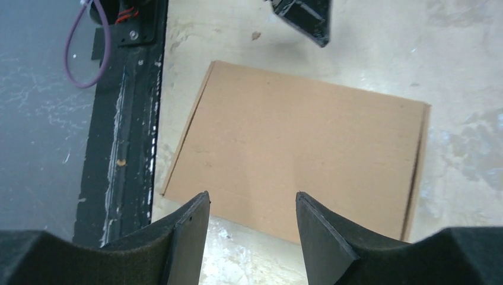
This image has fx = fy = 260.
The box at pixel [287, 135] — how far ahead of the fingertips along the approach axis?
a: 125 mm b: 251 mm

a

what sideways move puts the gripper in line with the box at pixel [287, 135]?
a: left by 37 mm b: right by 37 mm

b

